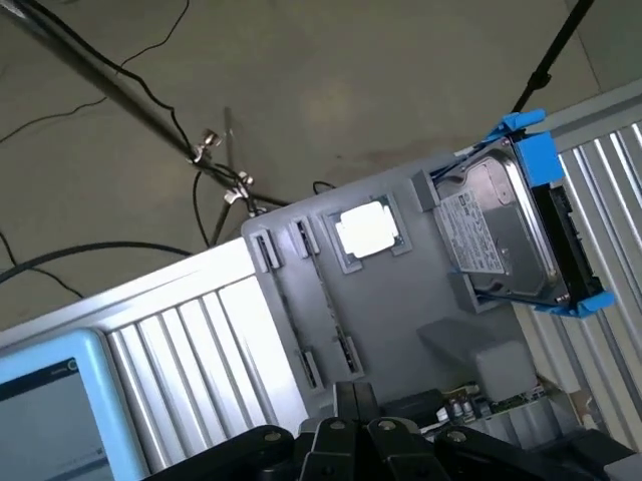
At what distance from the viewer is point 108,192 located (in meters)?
1.216

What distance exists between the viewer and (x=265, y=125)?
123.4 cm

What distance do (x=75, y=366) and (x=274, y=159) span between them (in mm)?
976

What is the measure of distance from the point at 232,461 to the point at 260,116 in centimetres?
124.3

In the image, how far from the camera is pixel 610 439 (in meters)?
0.329

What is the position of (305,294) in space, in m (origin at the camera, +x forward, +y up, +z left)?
(0.353, -0.044, 0.013)

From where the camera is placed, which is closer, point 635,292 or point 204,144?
point 635,292

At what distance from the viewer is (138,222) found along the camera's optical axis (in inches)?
47.62

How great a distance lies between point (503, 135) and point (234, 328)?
0.267 m

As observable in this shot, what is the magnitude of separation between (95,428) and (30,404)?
5.7 centimetres

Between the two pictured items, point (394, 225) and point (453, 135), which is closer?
point (394, 225)

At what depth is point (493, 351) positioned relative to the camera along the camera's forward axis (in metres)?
0.219

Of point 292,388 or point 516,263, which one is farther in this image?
point 292,388

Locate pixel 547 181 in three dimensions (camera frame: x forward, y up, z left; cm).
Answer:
(20.8, 3.4, -12.1)

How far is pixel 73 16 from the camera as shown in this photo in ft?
4.093

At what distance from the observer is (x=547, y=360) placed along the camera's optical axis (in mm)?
363

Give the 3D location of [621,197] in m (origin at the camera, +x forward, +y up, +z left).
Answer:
(0.373, 0.045, -0.288)

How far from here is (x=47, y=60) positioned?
1.244 metres

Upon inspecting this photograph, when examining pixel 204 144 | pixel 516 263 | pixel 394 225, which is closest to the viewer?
pixel 516 263

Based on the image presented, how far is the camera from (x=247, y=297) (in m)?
0.361

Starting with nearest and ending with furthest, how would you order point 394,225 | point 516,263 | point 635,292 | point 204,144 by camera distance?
point 516,263 < point 394,225 < point 635,292 < point 204,144

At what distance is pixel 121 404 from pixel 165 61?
1.206 m

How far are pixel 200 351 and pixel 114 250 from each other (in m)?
0.994
